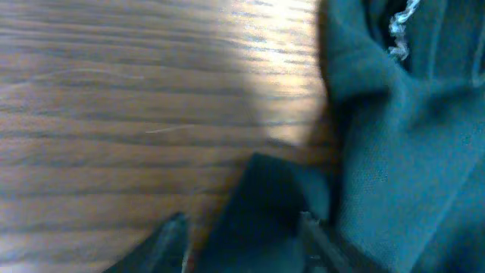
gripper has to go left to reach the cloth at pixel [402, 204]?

no

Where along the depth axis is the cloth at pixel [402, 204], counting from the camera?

about 3.9 in

